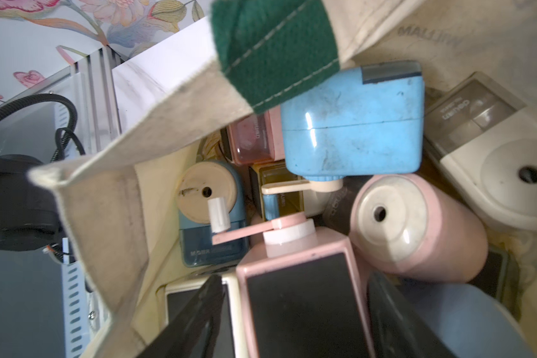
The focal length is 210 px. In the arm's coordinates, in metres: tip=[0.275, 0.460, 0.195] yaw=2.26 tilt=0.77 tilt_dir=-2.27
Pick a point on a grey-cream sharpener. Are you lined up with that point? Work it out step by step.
Grey-cream sharpener: at (507, 158)
Going straight down, the gripper lands at: (292, 290)
Error right in the picture ≈ 0.104 m
Error up in the picture ≈ 0.057 m
Picture right, in the arm's axes = (cos(yaw), sin(yaw)) = (cos(2.26), sin(2.26)) = (-0.636, 0.772)
Picture up, in the arm's axes = (-sin(yaw), cos(yaw)) = (-0.772, -0.636)
Move = error right × picture right + error up × picture up = 0.104 × (-0.636, 0.772) + 0.057 × (-0.772, -0.636) = (-0.110, 0.044) m
Target = tip + move = (0.275, 0.460) + (-0.110, 0.044) = (0.165, 0.504) m
Distance to move = √((-0.110)² + 0.044²) = 0.118 m
Lined up (within 0.02 m)? 0.118 ≥ 0.02, so no
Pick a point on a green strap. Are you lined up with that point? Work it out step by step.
Green strap: at (273, 45)
Going straight down, the gripper lands at: (292, 290)
Error right in the picture ≈ 0.003 m
Error up in the picture ≈ 0.074 m
Picture right, in the arm's axes = (cos(yaw), sin(yaw)) = (cos(2.26), sin(2.26)) = (-0.636, 0.772)
Picture up, in the arm's axes = (-sin(yaw), cos(yaw)) = (-0.772, -0.636)
Move = error right × picture right + error up × picture up = 0.003 × (-0.636, 0.772) + 0.074 × (-0.772, -0.636) = (-0.059, -0.045) m
Target = tip + move = (0.275, 0.460) + (-0.059, -0.045) = (0.216, 0.415) m
Distance to move = √((-0.059)² + (-0.045)²) = 0.074 m
Lined up (within 0.02 m)? 0.074 ≥ 0.02, so no
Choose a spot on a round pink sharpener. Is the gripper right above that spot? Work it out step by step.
Round pink sharpener: at (415, 230)
Going straight down, the gripper lands at: (292, 290)
Error right in the picture ≈ 0.060 m
Error up in the picture ≈ 0.026 m
Picture right, in the arm's axes = (cos(yaw), sin(yaw)) = (cos(2.26), sin(2.26)) = (-0.636, 0.772)
Picture up, in the arm's axes = (-sin(yaw), cos(yaw)) = (-0.772, -0.636)
Move = error right × picture right + error up × picture up = 0.060 × (-0.636, 0.772) + 0.026 × (-0.772, -0.636) = (-0.058, 0.030) m
Target = tip + move = (0.275, 0.460) + (-0.058, 0.030) = (0.217, 0.490) m
Distance to move = √((-0.058)² + 0.030²) = 0.065 m
Lined up (within 0.02 m)? 0.065 ≥ 0.02, so no
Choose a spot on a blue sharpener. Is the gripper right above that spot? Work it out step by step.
Blue sharpener: at (353, 128)
Going straight down, the gripper lands at: (292, 290)
Error right in the picture ≈ 0.033 m
Error up in the picture ≈ 0.078 m
Picture right, in the arm's axes = (cos(yaw), sin(yaw)) = (cos(2.26), sin(2.26)) = (-0.636, 0.772)
Picture up, in the arm's axes = (-sin(yaw), cos(yaw)) = (-0.772, -0.636)
Move = error right × picture right + error up × picture up = 0.033 × (-0.636, 0.772) + 0.078 × (-0.772, -0.636) = (-0.081, -0.024) m
Target = tip + move = (0.275, 0.460) + (-0.081, -0.024) = (0.194, 0.436) m
Distance to move = √((-0.081)² + (-0.024)²) = 0.084 m
Lined up (within 0.02 m)? 0.084 ≥ 0.02, so no
